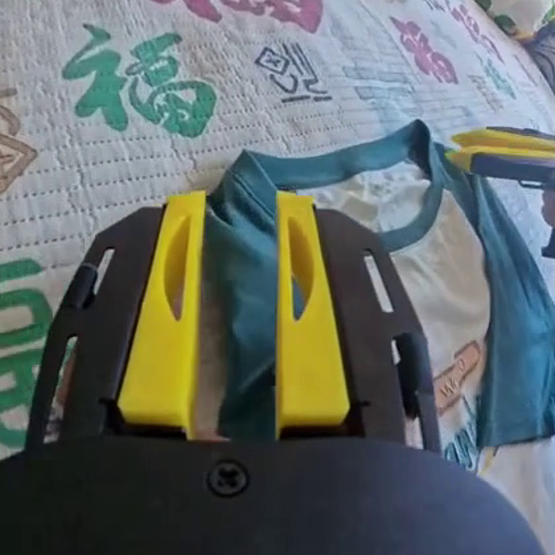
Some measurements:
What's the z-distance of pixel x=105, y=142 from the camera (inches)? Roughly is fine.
8 inches

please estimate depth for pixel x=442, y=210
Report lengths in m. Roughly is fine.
0.31 metres

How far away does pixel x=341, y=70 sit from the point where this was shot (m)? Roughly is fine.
0.32 metres

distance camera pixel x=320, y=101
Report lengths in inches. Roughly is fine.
11 inches

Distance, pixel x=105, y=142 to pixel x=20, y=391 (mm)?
145 millimetres

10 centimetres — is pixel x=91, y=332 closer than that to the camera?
Yes

